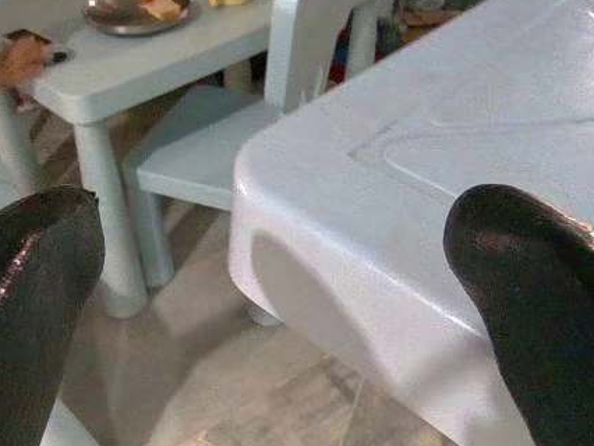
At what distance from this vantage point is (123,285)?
3.415 ft

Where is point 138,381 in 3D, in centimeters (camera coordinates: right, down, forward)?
(-28.1, 27.9, 99.8)

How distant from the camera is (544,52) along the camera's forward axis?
0.227 m

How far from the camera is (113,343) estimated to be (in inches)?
41.32

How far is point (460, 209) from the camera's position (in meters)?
0.104

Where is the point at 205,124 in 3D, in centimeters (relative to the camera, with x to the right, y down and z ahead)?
(-16.7, -17.9, 101.1)

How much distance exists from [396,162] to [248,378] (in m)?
0.913

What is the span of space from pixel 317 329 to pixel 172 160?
81.5cm

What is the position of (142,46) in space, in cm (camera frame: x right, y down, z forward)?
(-24.2, -27.7, 85.3)

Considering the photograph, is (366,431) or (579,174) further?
(366,431)

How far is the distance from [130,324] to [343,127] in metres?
0.993

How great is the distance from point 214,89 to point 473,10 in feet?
2.958

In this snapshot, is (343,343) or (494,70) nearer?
(343,343)

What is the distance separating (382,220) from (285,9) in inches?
20.90

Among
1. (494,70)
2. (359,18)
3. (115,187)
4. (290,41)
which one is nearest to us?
(494,70)

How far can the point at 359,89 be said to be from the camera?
0.189 metres

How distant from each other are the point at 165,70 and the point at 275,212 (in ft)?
2.376

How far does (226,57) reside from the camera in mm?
875

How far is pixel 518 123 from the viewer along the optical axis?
0.187m

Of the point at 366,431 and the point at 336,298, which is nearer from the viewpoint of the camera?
the point at 336,298

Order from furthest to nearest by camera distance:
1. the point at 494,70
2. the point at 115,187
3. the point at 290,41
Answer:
the point at 115,187, the point at 290,41, the point at 494,70

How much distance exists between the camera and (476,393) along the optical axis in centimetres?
12.7

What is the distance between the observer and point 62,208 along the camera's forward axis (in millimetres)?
83
